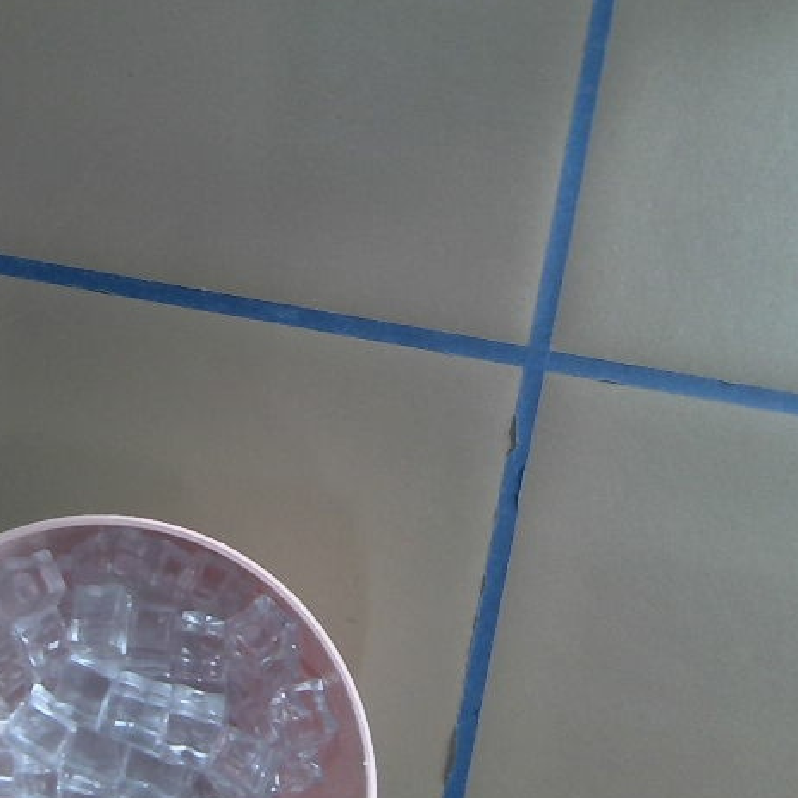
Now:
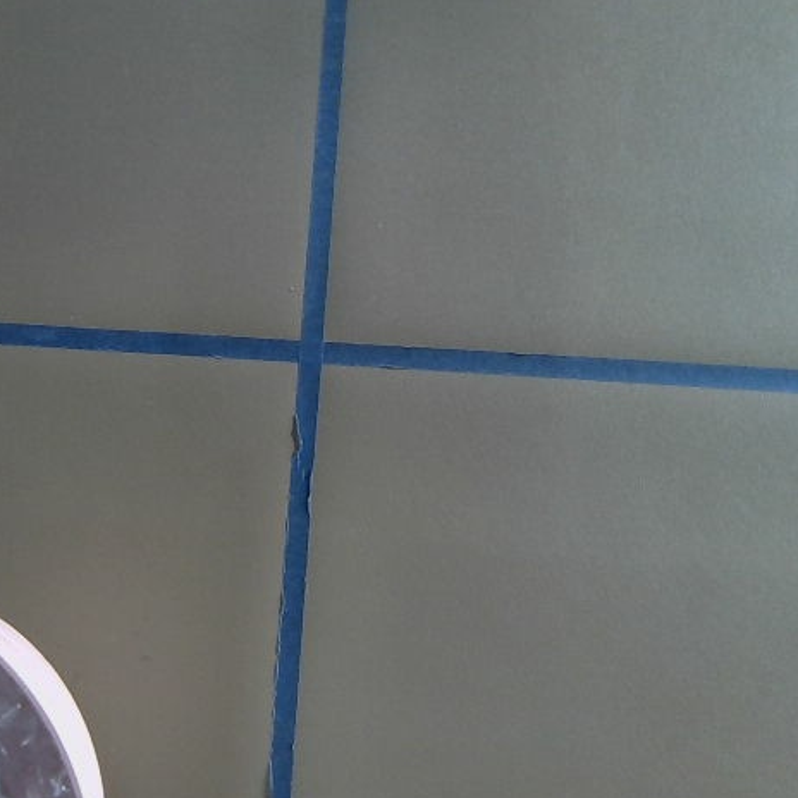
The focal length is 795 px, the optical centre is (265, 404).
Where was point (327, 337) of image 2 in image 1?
[553, 347]
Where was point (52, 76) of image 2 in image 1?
[317, 66]
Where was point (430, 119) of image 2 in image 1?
[674, 152]
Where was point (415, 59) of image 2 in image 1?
[666, 93]
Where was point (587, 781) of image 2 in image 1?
[739, 771]
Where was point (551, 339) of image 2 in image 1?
[760, 373]
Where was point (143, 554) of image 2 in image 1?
[359, 527]
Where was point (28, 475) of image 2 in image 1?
[258, 442]
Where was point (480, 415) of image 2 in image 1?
[687, 435]
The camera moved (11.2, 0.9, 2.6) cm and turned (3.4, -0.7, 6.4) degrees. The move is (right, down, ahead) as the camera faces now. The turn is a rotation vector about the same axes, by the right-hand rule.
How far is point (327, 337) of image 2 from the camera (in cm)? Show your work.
In image 1: (553, 347)
Lens distortion: small
Without the rotation = (553, 347) rotated by (-3.4, 0.7, -6.4) degrees = (557, 362)
Disparity in x = 557 − 327 = 230 px
Pixels from centre = 557 − 265 = 292 px
Depth = (focal length × move right − pixels from centre × move ahead) ÷ disparity = (795 × 11.2 − 292 × 2.6) ÷ 230 = (8904 − 759.2) ÷ 230 = 8144.8 ÷ 230 = 35.4 cm
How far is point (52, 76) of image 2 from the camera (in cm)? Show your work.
In image 1: (317, 66)
Lens distortion: small
Without the rotation = (317, 66) rotated by (-3.4, 0.7, -6.4) degrees = (291, 116)
Disparity in x = 291 − 52 = 239 px
Pixels from centre = 291 − 265 = 26 px
Depth = (focal length × move right − pixels from centre × move ahead) ÷ disparity = (795 × 11.2 − 26 × 2.6) ÷ 239 = (8904 − 67.6) ÷ 239 = 8836.4 ÷ 239 = 37.0 cm
